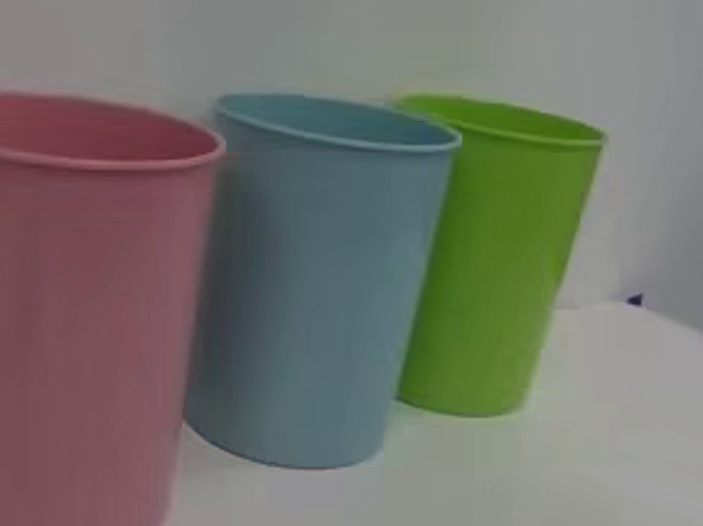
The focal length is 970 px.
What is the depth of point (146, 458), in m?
0.528
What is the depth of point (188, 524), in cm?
58.4
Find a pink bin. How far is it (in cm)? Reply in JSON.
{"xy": [50, 286], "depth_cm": 45.4}
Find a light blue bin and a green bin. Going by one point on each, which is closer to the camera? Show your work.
Light blue bin: pixel (320, 244), depth ≈ 59.0 cm
Green bin: pixel (512, 205), depth ≈ 68.7 cm
Comparison: 59.0 < 68.7
Closer: light blue bin
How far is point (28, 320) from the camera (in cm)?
46.2
